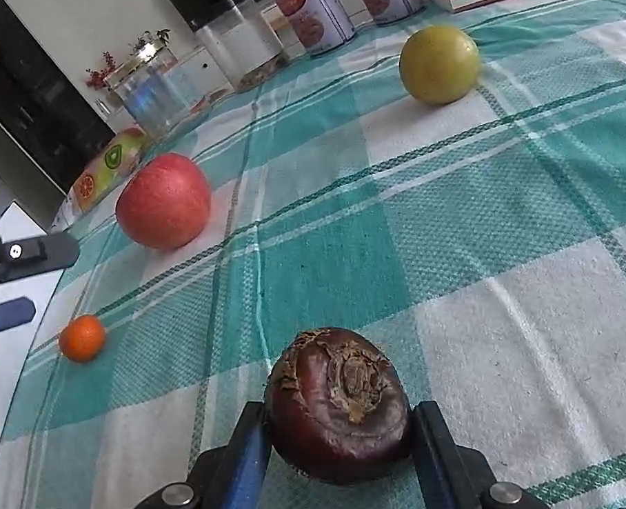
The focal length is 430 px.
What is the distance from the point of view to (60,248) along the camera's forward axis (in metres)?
0.181

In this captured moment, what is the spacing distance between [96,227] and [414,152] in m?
0.393

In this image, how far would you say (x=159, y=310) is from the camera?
243mm

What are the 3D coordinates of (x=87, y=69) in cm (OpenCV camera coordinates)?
(-167.5, -141.9, 263.3)

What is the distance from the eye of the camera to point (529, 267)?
0.137 m

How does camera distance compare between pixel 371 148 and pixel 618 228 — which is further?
pixel 371 148

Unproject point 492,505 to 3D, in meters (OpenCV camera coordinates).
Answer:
(0.034, 0.047, 0.065)

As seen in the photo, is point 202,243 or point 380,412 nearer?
point 380,412

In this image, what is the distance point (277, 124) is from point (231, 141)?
0.187ft

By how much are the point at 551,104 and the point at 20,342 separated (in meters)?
0.470

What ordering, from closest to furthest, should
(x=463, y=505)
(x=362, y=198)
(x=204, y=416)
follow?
(x=463, y=505) < (x=204, y=416) < (x=362, y=198)

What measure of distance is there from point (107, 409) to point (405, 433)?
18.1cm

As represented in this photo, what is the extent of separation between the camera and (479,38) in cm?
29.0

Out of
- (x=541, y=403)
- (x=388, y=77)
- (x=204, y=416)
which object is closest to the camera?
(x=541, y=403)

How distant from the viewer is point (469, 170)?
0.620ft

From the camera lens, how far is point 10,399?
0.989ft

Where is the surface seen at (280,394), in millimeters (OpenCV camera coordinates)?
(-9, 36, 107)

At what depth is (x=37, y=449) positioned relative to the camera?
8.90 inches

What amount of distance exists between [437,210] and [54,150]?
362.2 cm

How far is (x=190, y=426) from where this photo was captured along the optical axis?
166 mm

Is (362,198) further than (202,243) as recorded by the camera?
No

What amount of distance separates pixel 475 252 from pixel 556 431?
0.077 meters

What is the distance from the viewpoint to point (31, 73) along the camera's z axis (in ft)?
8.222
